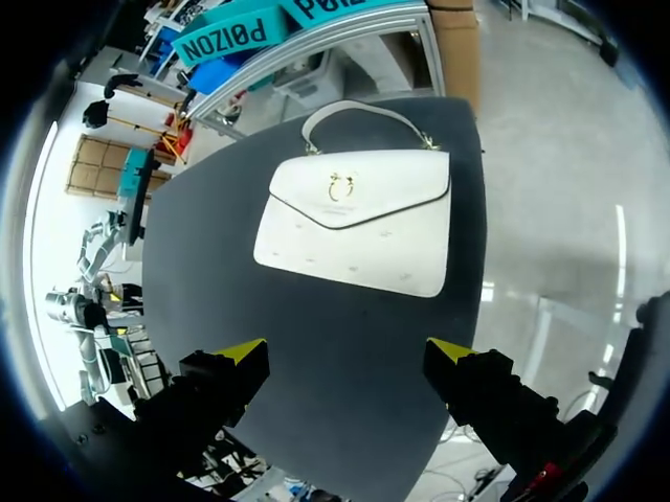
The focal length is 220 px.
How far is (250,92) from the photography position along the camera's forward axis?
1600 mm

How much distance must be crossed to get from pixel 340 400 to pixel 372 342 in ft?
0.330

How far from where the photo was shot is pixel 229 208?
366 millimetres

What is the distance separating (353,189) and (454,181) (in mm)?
115

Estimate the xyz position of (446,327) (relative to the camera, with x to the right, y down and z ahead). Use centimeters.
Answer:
(10.4, 7.1, 20.9)

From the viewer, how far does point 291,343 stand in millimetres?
290

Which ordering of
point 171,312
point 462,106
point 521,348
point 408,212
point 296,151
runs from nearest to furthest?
point 408,212
point 462,106
point 296,151
point 171,312
point 521,348

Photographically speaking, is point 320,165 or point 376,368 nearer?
point 320,165

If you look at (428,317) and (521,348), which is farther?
(521,348)

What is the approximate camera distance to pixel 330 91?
90.4cm

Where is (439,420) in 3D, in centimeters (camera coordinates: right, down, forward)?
(11.1, 19.5, 19.9)

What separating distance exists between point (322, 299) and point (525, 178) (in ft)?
3.448

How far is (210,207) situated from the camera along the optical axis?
0.400m

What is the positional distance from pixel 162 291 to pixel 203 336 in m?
0.319

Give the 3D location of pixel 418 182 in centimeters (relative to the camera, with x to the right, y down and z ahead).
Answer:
(5.8, -6.3, 16.7)

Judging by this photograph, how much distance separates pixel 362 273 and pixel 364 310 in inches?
3.13

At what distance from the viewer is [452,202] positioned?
21.1 cm

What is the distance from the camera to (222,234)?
37.1 cm

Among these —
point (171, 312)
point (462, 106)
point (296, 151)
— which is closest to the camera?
point (462, 106)

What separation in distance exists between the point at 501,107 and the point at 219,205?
1.337 meters

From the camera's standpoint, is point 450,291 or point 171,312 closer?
point 450,291

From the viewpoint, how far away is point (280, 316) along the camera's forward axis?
0.985ft

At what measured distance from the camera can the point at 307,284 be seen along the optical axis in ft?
0.926
